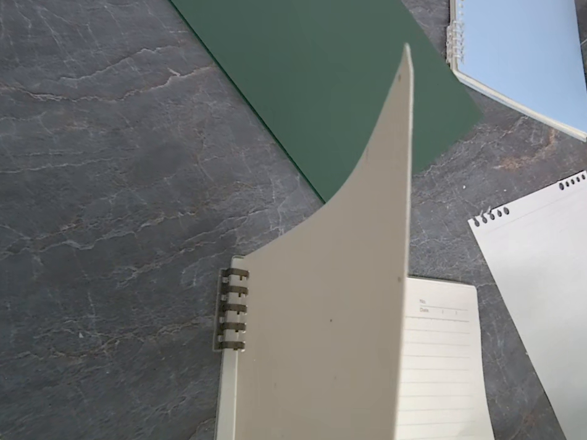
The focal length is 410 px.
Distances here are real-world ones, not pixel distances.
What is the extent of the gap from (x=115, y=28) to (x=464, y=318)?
0.294m

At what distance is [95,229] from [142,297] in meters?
0.042

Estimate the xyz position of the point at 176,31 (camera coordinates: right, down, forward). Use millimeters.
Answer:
(-73, -116, 309)

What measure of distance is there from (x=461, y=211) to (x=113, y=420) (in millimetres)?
267

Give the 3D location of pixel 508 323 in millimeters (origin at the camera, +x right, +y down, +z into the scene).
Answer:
(173, 78, 302)

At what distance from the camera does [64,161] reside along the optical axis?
0.262 metres

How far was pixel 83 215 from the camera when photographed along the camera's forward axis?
0.255m

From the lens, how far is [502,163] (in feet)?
1.168

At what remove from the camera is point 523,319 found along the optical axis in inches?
12.04

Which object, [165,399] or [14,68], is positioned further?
[14,68]

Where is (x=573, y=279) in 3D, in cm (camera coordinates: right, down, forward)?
(25.6, 5.1, 33.4)

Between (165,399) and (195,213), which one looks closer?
(165,399)

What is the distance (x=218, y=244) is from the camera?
26.7 centimetres

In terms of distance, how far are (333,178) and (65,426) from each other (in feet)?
0.648

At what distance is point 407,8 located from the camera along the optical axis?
38.4cm

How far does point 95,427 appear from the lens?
8.72 inches

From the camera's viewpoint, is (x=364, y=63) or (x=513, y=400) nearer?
(x=513, y=400)

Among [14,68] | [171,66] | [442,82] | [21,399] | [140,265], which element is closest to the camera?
[21,399]

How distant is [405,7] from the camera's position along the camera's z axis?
0.382 m

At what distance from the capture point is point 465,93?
0.370 metres

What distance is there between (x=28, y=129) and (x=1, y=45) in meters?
0.048

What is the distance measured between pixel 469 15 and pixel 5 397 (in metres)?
0.441

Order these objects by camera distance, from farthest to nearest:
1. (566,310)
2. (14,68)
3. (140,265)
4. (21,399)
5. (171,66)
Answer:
(566,310)
(171,66)
(14,68)
(140,265)
(21,399)
